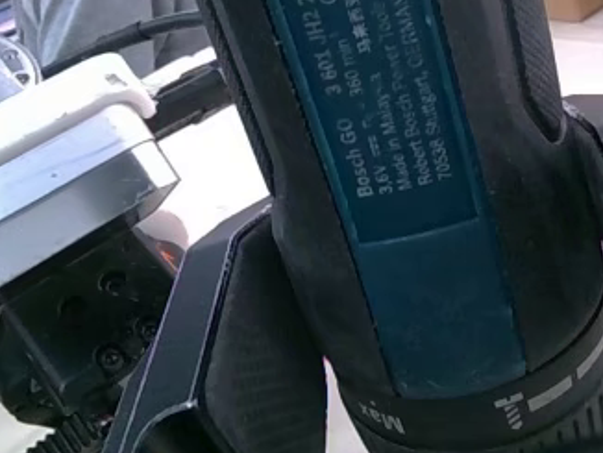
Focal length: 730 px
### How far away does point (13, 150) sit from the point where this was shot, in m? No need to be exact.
0.14 meters.

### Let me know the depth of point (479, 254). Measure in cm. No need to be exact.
7 centimeters.

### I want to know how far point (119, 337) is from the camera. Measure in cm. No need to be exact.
16 centimeters.

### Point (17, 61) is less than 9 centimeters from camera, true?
No.

